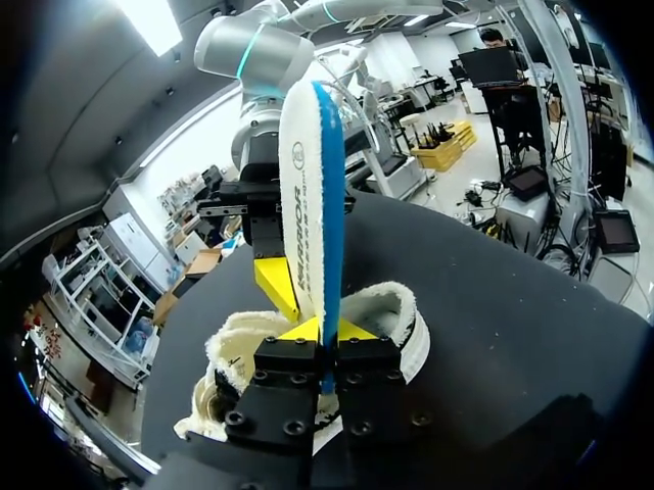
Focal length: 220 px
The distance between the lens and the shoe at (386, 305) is 0.16 m.
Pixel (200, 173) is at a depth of 3.92 m.
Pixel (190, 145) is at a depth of 3.61 m.
